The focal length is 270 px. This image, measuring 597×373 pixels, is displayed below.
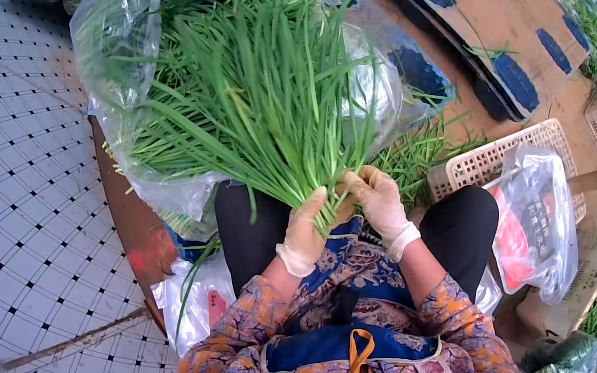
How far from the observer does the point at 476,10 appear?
66.0 centimetres

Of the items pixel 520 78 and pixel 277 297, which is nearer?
pixel 277 297

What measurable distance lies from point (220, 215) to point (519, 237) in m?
0.676

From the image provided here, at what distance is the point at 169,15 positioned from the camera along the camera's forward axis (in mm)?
388

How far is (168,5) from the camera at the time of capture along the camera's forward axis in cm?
36.1

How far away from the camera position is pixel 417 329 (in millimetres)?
348

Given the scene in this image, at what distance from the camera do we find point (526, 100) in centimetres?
65.0

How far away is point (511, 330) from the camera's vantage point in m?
0.674

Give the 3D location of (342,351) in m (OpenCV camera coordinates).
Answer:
(0.040, 0.174, 0.238)

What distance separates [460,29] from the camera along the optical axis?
0.648 meters

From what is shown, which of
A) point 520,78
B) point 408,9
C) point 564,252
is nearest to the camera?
point 564,252

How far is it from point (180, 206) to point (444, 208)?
1.576ft

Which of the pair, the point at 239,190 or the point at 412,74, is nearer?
the point at 239,190

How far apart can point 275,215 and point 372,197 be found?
17.3 centimetres

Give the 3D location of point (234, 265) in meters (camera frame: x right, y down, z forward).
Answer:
(-0.118, 0.142, 0.456)

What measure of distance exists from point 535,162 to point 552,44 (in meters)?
0.868

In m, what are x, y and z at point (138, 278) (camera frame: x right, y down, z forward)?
(-0.633, 0.353, 0.862)

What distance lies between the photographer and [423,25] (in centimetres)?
80.6

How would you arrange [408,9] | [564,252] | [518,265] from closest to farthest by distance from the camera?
[564,252], [518,265], [408,9]

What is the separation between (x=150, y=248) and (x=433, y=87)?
1156mm

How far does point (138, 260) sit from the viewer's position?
883 mm

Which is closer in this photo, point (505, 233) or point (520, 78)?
point (505, 233)

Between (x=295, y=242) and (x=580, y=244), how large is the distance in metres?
1.063
